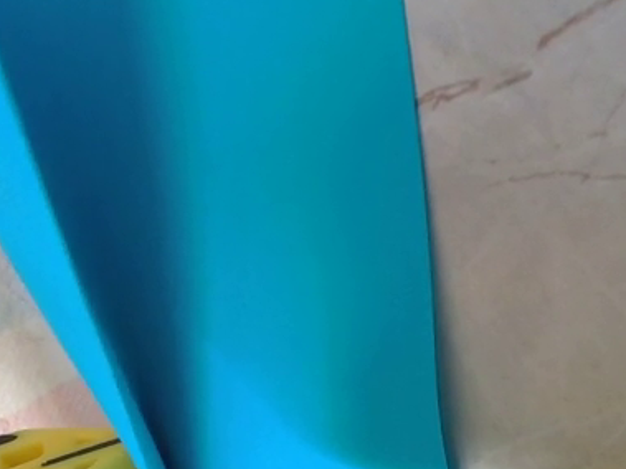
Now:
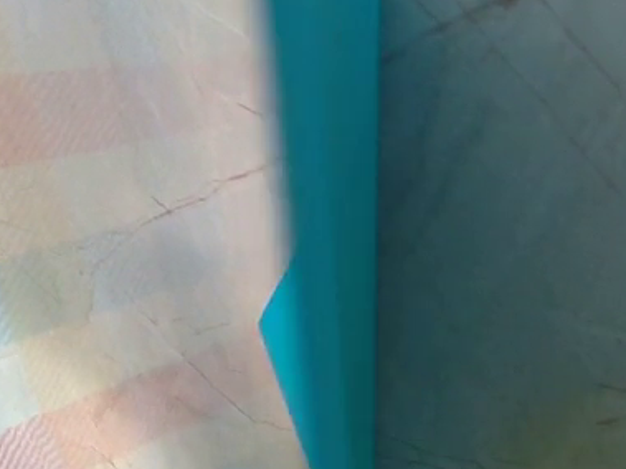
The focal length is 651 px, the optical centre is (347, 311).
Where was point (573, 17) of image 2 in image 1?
out of view
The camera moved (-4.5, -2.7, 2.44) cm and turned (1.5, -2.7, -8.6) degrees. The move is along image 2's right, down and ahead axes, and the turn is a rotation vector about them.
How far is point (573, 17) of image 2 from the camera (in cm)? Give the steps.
Match in image 1: out of view, so can't triangulate
Depth: about 6.4 cm
